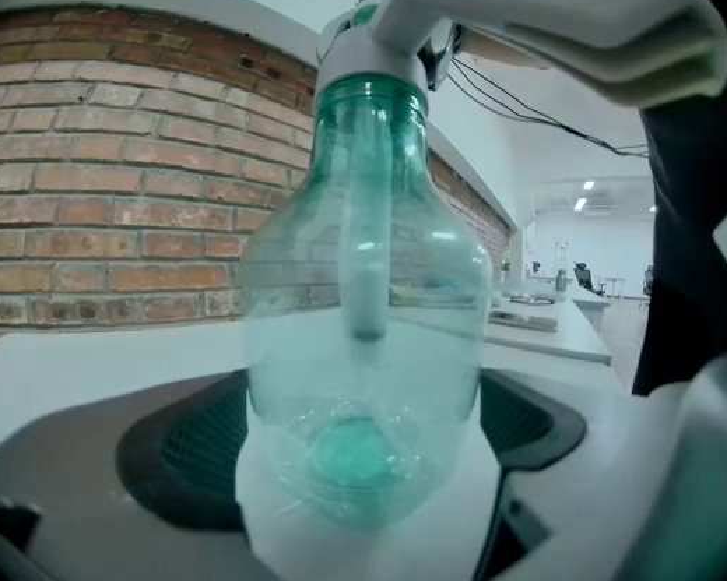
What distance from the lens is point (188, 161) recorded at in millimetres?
297

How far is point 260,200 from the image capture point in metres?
0.42

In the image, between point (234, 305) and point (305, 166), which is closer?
point (234, 305)

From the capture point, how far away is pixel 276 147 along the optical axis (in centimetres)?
41.7

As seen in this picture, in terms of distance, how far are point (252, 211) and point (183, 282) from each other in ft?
0.67

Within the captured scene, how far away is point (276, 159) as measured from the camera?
42.3 centimetres

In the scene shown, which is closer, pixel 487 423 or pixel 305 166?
pixel 487 423

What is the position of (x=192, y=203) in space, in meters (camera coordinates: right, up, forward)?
(-0.333, 0.162, 0.322)

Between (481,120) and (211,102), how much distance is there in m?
1.48

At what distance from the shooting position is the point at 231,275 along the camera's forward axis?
0.40 metres

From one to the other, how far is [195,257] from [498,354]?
56.0cm

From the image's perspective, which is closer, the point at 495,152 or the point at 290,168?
the point at 290,168

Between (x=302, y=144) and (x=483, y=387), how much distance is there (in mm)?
602

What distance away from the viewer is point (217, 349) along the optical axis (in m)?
0.28

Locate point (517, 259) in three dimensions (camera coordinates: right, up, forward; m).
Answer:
(2.152, 0.404, 2.517)

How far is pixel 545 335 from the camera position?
317mm

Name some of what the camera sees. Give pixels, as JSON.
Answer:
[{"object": "bottle", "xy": [364, 278]}]

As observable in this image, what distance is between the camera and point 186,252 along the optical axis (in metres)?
0.33
